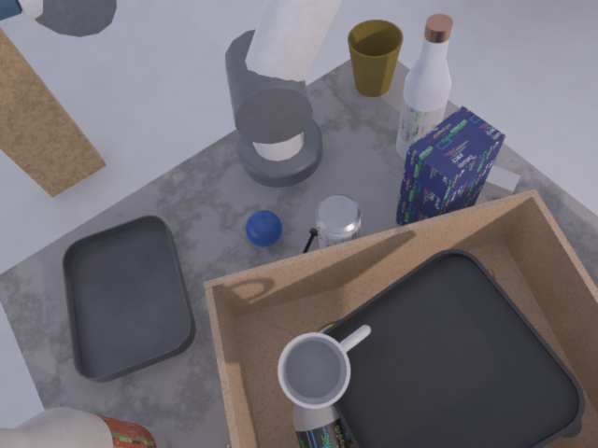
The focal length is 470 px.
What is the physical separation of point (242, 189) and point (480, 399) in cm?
44.6

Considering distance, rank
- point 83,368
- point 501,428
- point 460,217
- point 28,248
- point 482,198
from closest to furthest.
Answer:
1. point 501,428
2. point 460,217
3. point 83,368
4. point 482,198
5. point 28,248

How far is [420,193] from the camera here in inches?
22.22

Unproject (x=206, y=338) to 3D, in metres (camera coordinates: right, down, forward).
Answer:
(-0.123, 0.153, 0.622)

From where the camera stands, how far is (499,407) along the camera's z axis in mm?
441

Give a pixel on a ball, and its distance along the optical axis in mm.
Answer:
[263, 229], 635 mm

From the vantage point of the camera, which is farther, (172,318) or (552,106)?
(552,106)

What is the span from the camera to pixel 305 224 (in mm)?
689

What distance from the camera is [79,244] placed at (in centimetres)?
69.4

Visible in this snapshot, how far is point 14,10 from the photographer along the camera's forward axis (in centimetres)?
52.5

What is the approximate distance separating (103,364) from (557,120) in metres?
1.640

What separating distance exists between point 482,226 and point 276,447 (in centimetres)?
36.6

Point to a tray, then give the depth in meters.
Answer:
(126, 300), 0.656 meters

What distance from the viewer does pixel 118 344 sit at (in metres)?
0.626

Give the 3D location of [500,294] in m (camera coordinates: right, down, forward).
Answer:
(0.203, 0.071, 0.469)

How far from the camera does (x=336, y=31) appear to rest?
6.431 ft

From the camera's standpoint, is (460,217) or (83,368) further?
(83,368)

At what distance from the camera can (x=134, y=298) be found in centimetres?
65.6

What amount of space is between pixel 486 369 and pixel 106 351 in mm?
474

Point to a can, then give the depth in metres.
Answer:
[337,220], 0.534 metres

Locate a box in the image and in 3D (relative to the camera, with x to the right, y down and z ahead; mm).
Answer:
(448,167), at (162, -61, 505)
